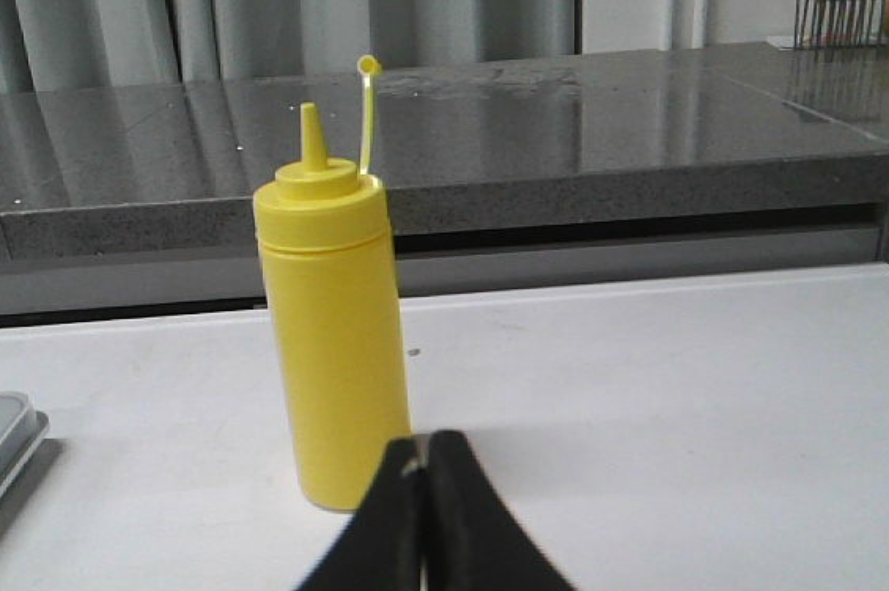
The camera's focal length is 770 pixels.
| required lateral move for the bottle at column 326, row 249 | Left |
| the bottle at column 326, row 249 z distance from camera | 0.335 m |
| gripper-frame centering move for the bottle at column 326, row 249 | 0.047 m left and 0.033 m down |
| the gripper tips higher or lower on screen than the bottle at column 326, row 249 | Lower |
